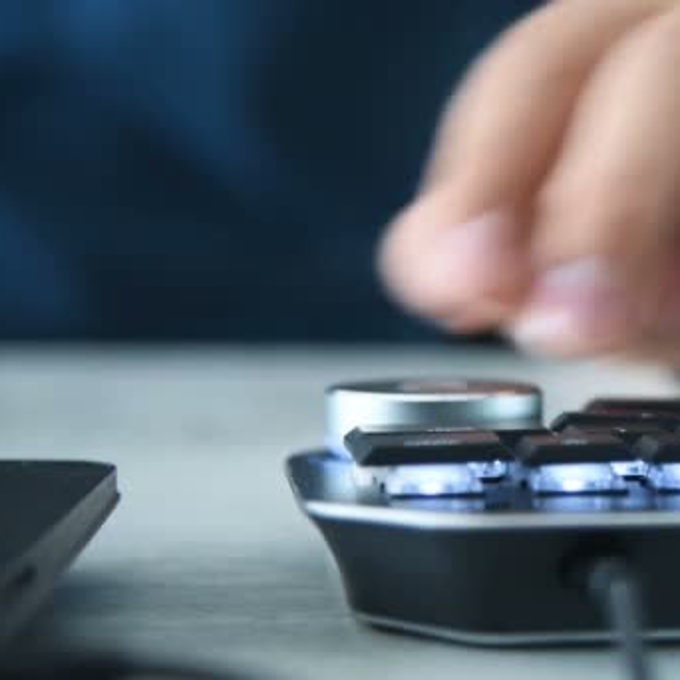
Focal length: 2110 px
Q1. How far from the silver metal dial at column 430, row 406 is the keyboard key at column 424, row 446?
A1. Around 0.04 m, point to point.

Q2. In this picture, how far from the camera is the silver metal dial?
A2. The camera is 0.29 m from the silver metal dial.

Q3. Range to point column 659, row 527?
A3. It's about 0.25 m away.

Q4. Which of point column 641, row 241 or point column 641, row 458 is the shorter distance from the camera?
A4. Pretty sure it's point column 641, row 458.

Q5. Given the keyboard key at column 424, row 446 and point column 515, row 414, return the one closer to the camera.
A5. Closer: the keyboard key at column 424, row 446

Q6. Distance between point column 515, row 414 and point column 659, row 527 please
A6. 0.05 m or so.

